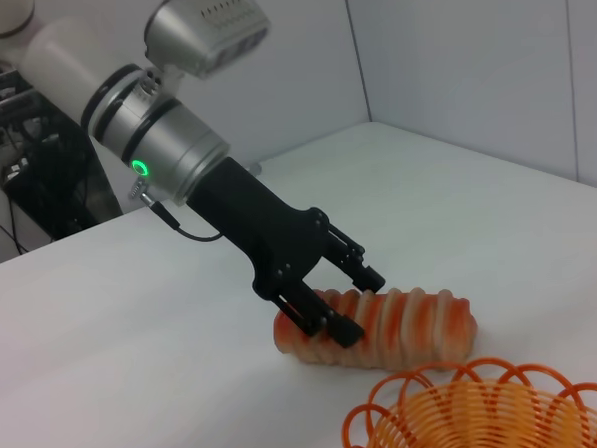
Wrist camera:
How far away from the viewer does the bread @ [411, 317] sit? (in mm) A rough figure will do. Leave out the unit. If it isn't there, say 'N/A'.
409
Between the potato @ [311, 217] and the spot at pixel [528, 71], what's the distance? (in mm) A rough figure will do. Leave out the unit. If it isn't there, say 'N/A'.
N/A
